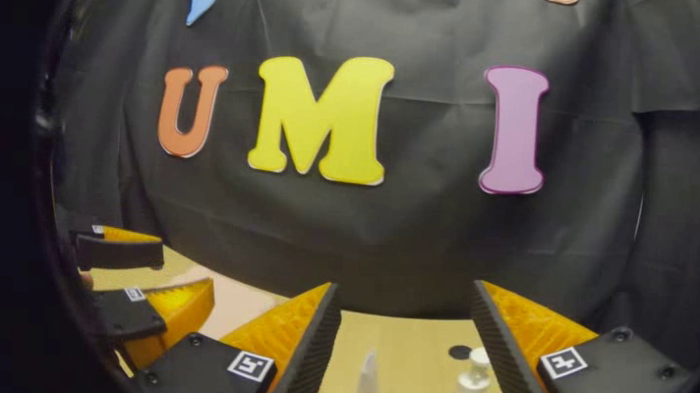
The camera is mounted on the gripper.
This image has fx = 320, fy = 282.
Behind the slim white cone-tipped tube at pixel (x=367, y=386), at a greater camera distance, sits pixel (x=430, y=265), by 37.6 cm.
Behind pixel (x=625, y=67), at a greater camera distance, sits pixel (x=223, y=1), by 25.1 cm.
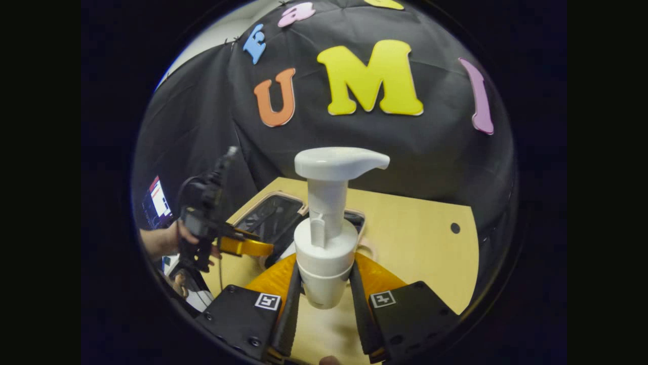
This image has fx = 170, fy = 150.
Behind the smooth white plastic pump bottle at pixel (x=324, y=253), at a greater camera distance, sits pixel (x=346, y=277), by 2.1 cm.
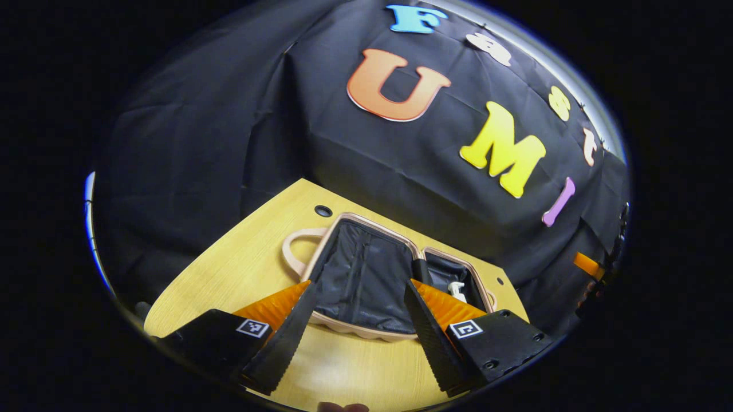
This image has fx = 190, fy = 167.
Behind the suitcase at pixel (x=366, y=285), at a greater camera distance, sits the pump bottle at pixel (x=456, y=289), by 12.3 cm.
